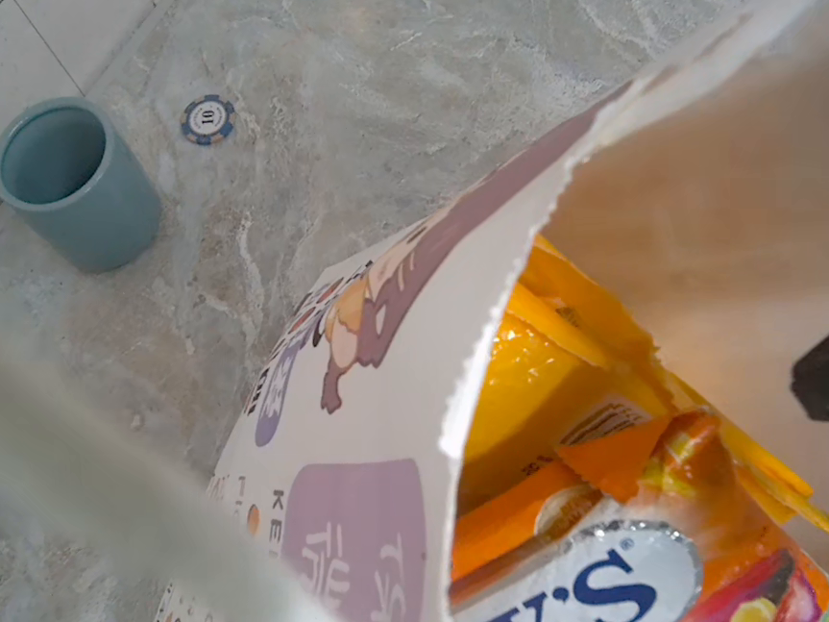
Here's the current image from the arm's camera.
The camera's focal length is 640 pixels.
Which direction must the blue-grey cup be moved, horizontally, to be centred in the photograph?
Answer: right
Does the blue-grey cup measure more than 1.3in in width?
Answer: yep
